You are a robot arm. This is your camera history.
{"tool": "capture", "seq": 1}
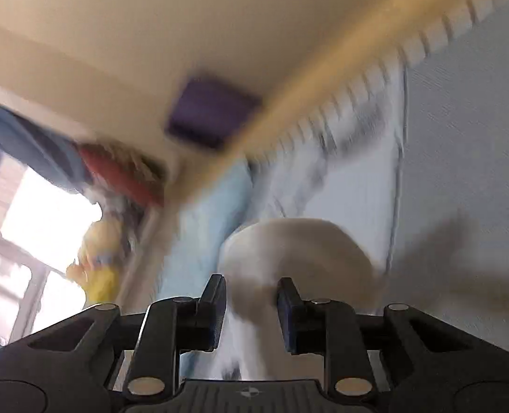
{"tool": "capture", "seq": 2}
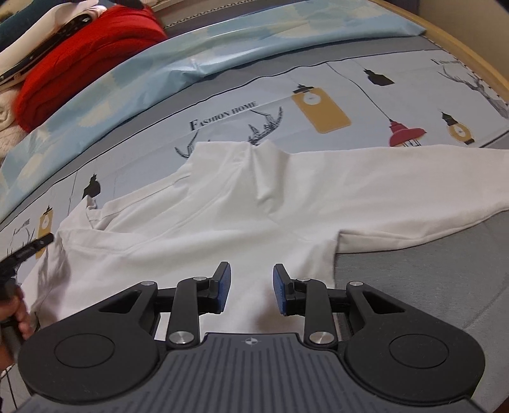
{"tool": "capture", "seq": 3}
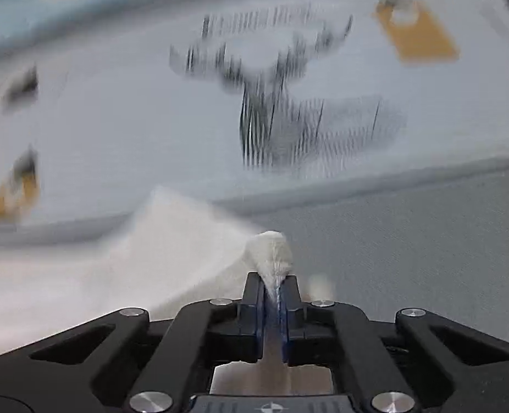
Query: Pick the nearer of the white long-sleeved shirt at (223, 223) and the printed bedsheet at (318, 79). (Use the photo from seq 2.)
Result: white long-sleeved shirt
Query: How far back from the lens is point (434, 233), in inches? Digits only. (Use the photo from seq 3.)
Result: 9
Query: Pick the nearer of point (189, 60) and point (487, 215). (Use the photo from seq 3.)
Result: point (487, 215)
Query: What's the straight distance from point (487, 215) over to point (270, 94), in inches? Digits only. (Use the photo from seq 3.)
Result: 8
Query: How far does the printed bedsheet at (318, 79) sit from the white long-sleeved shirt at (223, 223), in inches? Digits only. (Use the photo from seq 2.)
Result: 13
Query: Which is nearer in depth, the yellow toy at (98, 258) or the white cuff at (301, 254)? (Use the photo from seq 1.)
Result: white cuff
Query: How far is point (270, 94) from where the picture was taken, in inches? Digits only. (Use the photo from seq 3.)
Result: 13
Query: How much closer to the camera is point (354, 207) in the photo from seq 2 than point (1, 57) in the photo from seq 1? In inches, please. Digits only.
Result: 34
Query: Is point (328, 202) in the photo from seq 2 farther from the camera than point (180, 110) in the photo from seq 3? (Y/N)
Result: N
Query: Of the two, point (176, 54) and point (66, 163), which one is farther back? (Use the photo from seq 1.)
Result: point (66, 163)
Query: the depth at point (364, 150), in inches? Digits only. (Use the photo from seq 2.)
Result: 12
